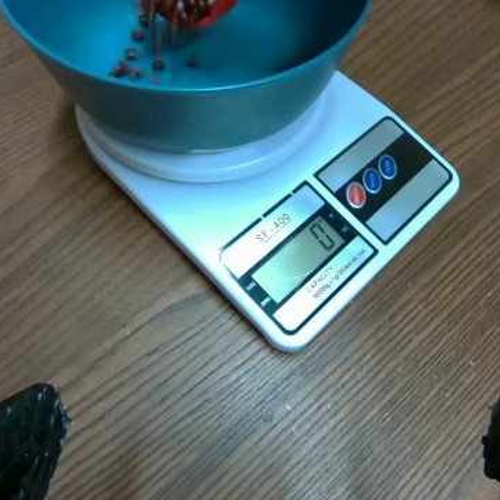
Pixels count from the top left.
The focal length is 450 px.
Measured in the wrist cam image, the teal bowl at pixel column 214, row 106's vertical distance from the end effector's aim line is 0.05 meters up.
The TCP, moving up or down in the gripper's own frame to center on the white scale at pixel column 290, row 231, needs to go 0.02 meters down.
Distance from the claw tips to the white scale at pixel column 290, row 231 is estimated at 0.15 meters.
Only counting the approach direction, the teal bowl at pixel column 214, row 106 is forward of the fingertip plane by 0.11 meters.
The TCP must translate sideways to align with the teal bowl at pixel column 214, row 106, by 0.03 meters to the left.
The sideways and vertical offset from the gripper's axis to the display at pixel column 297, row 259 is 0.01 meters to the right and 0.03 meters down.
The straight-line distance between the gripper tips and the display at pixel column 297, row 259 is 0.14 meters.
